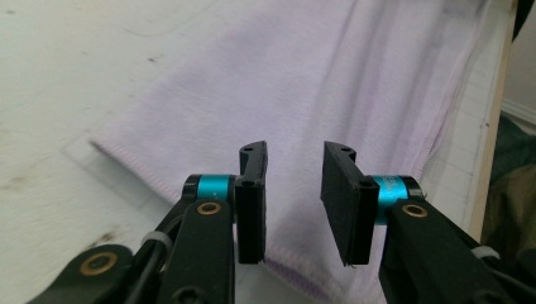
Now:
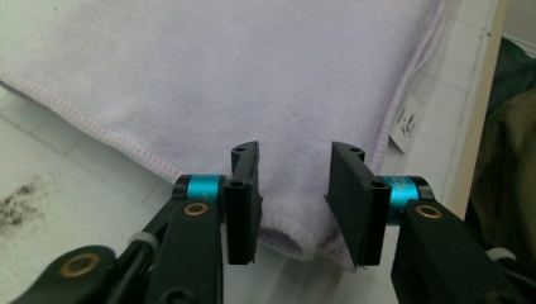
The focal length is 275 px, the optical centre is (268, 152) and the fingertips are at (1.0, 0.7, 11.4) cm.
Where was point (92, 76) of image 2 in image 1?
[167, 146]
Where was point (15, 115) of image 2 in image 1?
[99, 170]
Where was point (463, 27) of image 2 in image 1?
[466, 117]
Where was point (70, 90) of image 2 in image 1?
[151, 158]
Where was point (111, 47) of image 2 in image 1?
[182, 122]
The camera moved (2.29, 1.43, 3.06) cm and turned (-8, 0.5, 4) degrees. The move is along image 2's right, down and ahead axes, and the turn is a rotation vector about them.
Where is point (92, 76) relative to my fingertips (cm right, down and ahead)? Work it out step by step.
Same point in image 1: (167, 146)
Lens distortion: small
Corrected for the turn = (167, 146) rotated by (8, -0.5, -4) degrees = (162, 114)
Disparity in x = 162 - 92 = 70 px
Pixels from centre = 162 - 268 = -106 px
Depth = (focal length * move right - pixels from centre * move ahead) / disparity = (275 * 2.29 - (-106) * 3.06) / 70 = (629.75 - (-324.36)) / 70 = 954.11 / 70 = 13.6 cm
Right of the camera = (x - centre x) * depth / focal length = (92 - 268) * 13.6 / 275 = -8.7 cm
Down from the camera = (y - centre y) * depth / focal length = (76 - 152) * 13.6 / 275 = -3.8 cm
From the fingertips = (right, down, depth) - fingertips = (-8.7, -3.8, 13.6) - (1.0, 0.7, 11.4) = (-9.7, -4.5, 2.2) cm
Between the fingers? no
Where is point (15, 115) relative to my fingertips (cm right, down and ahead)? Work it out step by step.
Same point in image 1: (99, 170)
Lens distortion: small
Corrected for the turn = (99, 170) rotated by (8, -0.5, -4) degrees = (96, 143)
Disparity in x = 96 - 15 = 81 px
Pixels from centre = 96 - 268 = -172 px
Depth = (focal length * move right - pixels from centre * move ahead) / disparity = (275 * 2.29 - (-172) * 3.06) / 81 = (629.75 - (-526.32)) / 81 = 1156.07 / 81 = 14.3 cm
Right of the camera = (x - centre x) * depth / focal length = (15 - 268) * 14.3 / 275 = -13.2 cm
Down from the camera = (y - centre y) * depth / focal length = (115 - 152) * 14.3 / 275 = -1.9 cm
From the fingertips = (right, down, depth) - fingertips = (-13.2, -1.9, 14.3) - (1.0, 0.7, 11.4) = (-14.2, -2.6, 2.9) cm
Between the fingers? no
